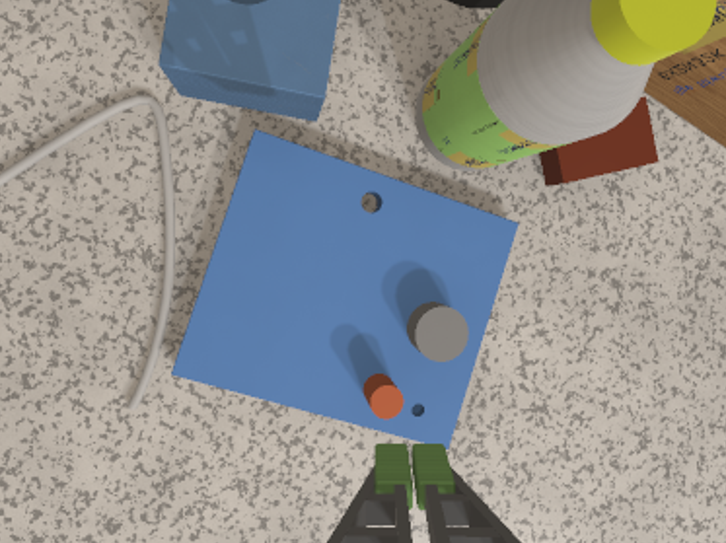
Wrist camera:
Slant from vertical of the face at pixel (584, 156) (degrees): 90°
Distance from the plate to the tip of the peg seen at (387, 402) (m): 0.02 m
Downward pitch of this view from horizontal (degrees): 80°
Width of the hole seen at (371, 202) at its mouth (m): 0.01 m
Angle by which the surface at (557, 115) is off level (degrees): 60°
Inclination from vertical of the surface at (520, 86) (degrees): 30°
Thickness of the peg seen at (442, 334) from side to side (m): 0.03 m
